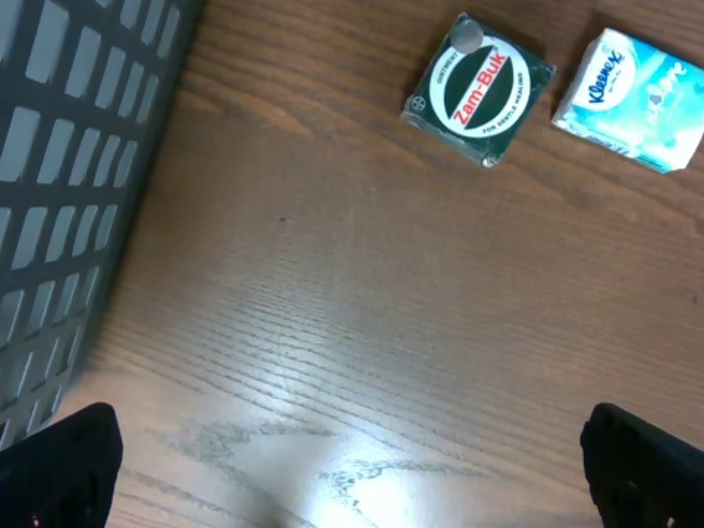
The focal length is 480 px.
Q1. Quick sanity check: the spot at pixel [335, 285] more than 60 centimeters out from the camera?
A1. No.

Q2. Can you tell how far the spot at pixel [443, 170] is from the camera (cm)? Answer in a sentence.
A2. Seen from the camera, the spot at pixel [443, 170] lies at a depth of 29.6 centimeters.

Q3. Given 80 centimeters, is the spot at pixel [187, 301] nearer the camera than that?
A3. Yes.

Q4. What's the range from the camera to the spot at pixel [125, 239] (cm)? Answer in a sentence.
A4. In camera coordinates, the spot at pixel [125, 239] has a depth of 31.0 centimeters.

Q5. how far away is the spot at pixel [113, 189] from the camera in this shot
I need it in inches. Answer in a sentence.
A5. The distance from the camera to the spot at pixel [113, 189] is 9.8 inches.

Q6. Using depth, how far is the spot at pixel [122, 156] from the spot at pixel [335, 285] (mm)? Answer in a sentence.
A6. The distance of the spot at pixel [122, 156] from the spot at pixel [335, 285] is about 142 millimeters.

